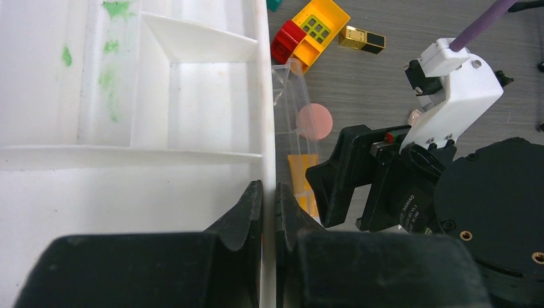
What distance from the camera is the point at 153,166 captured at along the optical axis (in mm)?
170

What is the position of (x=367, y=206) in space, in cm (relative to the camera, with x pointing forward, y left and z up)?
(22.7, -7.8, -4.2)

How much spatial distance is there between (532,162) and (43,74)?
10.26 inches

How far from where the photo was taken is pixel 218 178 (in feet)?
0.56

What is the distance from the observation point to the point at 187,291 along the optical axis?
0.03 meters

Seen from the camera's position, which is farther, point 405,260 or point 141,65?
point 141,65

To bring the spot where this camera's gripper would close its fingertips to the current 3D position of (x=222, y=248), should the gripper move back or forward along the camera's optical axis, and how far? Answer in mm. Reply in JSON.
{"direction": "back", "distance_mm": 112}

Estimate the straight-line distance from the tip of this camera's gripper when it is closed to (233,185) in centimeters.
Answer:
2.9

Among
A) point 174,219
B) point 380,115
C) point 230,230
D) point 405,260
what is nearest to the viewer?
point 405,260

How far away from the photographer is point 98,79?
17.0 cm

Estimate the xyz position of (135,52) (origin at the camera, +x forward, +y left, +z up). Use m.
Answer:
(0.168, 0.084, 0.063)

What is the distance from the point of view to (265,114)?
142 mm

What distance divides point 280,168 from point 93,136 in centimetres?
26.6

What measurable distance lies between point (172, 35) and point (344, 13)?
1.184 ft

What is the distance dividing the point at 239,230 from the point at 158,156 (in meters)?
0.10

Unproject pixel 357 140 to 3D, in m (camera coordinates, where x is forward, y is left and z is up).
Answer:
(0.198, -0.061, 0.011)

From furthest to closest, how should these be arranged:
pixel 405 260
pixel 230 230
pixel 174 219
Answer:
pixel 174 219, pixel 230 230, pixel 405 260

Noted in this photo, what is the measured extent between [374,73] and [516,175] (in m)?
0.39

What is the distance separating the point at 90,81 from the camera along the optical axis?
171 millimetres

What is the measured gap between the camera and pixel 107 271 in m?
0.03

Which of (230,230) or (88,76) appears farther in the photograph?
(88,76)

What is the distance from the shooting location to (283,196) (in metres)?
0.12

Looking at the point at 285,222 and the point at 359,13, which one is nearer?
the point at 285,222

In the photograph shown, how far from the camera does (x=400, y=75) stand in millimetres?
486

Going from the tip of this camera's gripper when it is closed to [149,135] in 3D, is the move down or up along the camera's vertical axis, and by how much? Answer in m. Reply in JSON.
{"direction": "up", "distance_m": 0.030}

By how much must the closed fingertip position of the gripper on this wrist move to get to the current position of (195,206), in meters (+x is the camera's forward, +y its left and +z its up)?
(0.019, 0.044, -0.013)

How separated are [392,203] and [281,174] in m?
0.20
